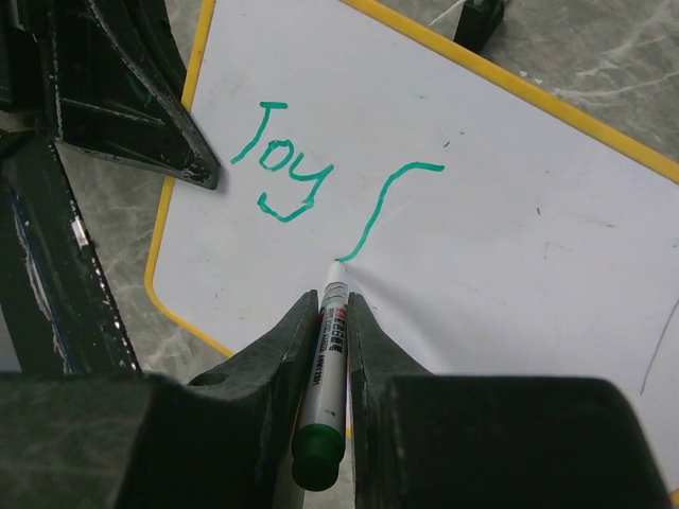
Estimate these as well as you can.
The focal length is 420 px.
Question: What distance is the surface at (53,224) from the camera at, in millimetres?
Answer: About 383 mm.

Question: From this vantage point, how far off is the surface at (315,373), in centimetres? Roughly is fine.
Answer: 10 cm, roughly.

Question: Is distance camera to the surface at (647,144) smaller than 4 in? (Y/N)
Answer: N

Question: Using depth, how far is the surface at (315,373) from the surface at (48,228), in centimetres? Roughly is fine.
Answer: Straight line: 40 cm.

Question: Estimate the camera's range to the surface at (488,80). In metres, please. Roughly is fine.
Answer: Approximately 0.17 m.

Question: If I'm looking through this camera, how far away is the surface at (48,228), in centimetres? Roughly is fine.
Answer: The depth is 38 cm.

